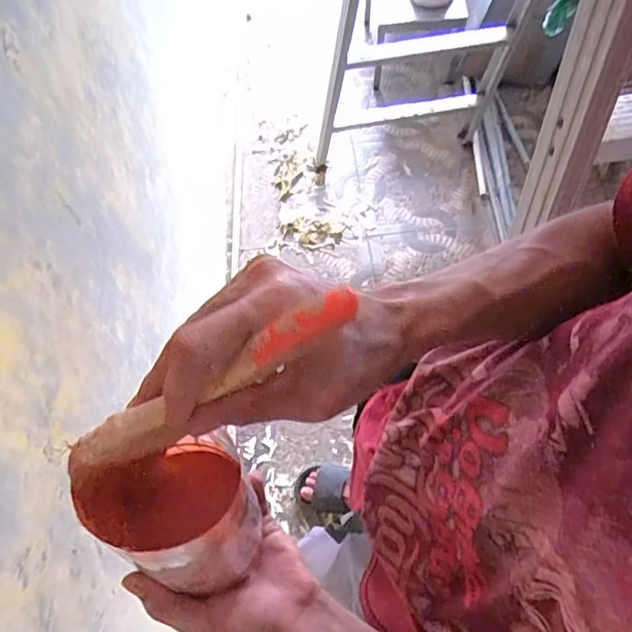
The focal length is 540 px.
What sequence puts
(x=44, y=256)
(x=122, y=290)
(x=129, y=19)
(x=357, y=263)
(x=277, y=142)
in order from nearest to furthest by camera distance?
(x=44, y=256)
(x=122, y=290)
(x=129, y=19)
(x=357, y=263)
(x=277, y=142)

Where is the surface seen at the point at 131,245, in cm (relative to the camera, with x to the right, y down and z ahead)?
(-28.7, -10.9, 83.4)

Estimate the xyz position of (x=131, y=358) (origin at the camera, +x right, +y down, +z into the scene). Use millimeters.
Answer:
(-276, 64, 804)

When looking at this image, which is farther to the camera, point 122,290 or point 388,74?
point 388,74

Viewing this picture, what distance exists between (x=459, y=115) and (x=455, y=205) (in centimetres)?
28.9

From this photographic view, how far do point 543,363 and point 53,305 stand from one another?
19.50 inches

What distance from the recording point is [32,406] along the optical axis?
0.514m

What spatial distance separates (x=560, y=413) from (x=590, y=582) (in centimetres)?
7.7

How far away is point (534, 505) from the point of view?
282 millimetres

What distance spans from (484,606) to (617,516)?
0.439 feet

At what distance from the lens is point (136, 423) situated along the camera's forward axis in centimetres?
25.2

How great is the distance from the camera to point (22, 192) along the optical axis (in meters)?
0.531

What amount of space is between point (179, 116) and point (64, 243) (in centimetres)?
133.6

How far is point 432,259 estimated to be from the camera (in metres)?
1.689

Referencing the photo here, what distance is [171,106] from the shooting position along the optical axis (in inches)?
70.40

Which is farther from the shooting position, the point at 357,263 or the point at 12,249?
the point at 357,263

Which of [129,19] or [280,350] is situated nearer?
[280,350]

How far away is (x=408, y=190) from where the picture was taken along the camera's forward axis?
1779 millimetres

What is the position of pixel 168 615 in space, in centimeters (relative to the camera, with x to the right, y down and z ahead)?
(-9.3, 18.8, 33.9)

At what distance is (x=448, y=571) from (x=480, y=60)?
190.9 centimetres

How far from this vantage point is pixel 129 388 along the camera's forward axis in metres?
0.772

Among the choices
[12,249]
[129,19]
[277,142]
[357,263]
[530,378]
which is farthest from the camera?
[277,142]

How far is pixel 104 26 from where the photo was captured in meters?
0.826
